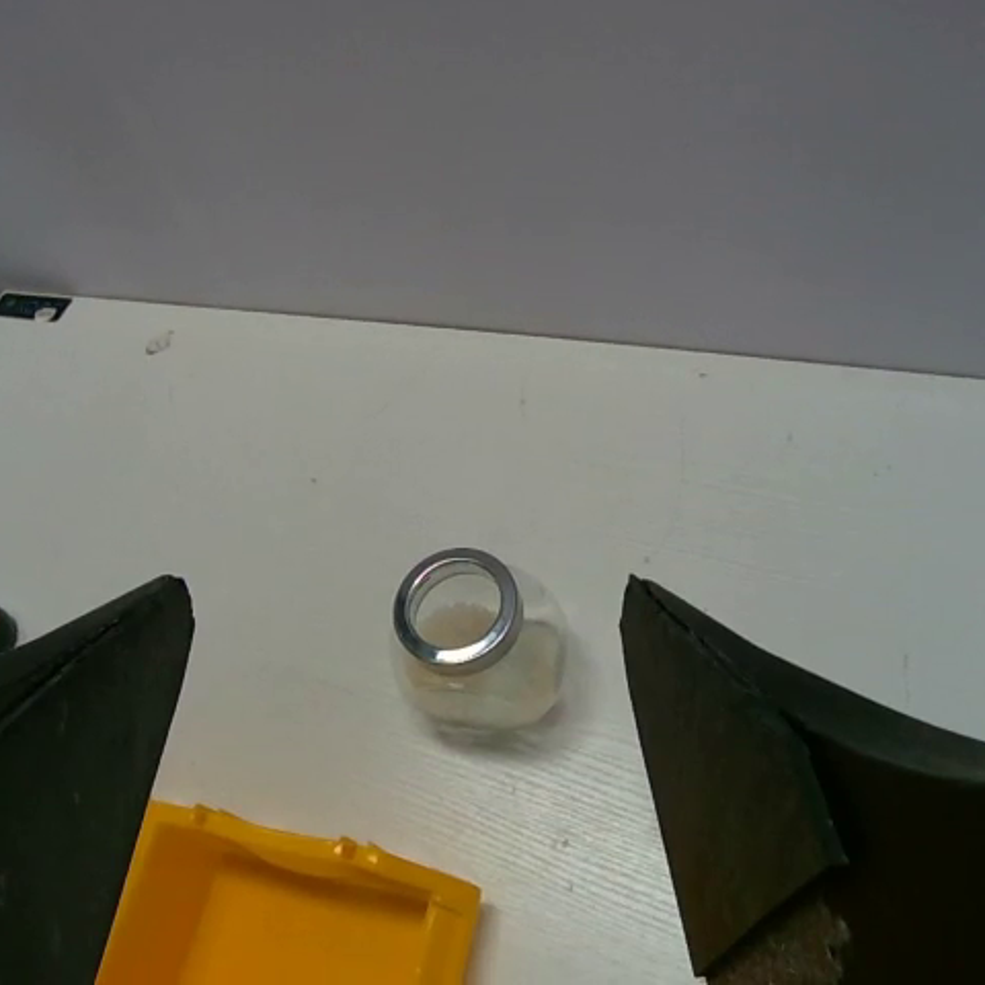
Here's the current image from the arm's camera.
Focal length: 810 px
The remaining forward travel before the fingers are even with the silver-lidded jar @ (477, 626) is 0.134m.
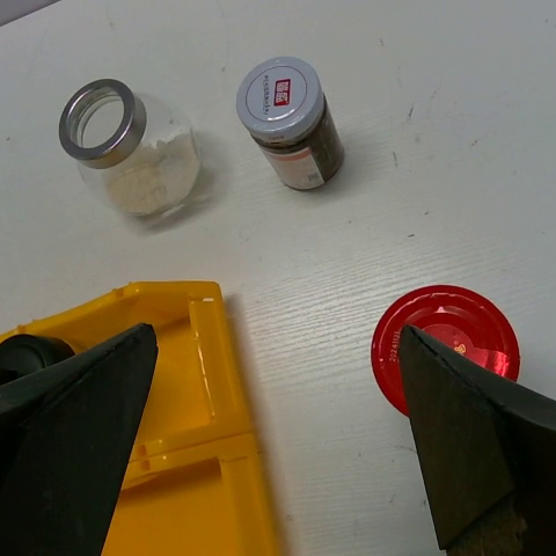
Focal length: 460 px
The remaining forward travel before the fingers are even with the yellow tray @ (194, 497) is 0.013m.
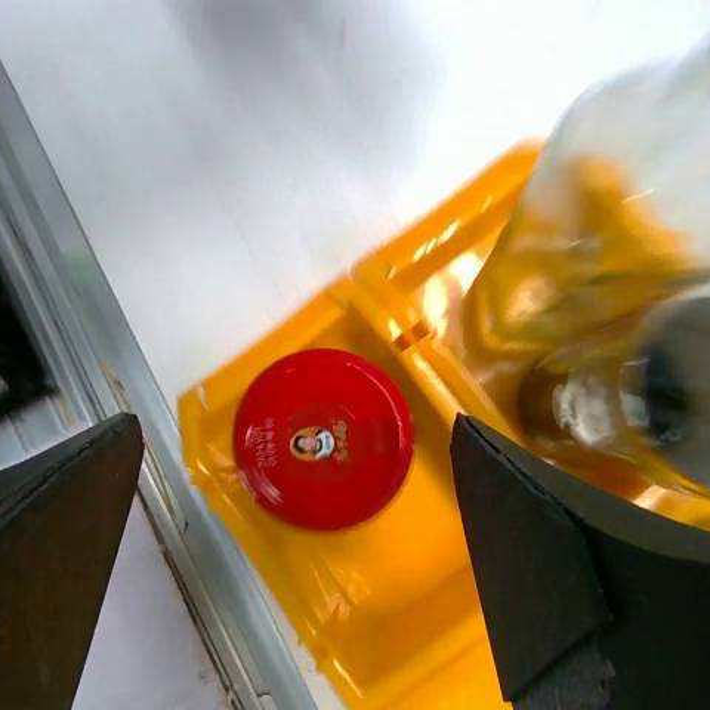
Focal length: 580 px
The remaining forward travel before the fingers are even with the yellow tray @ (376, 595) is 0.021m.
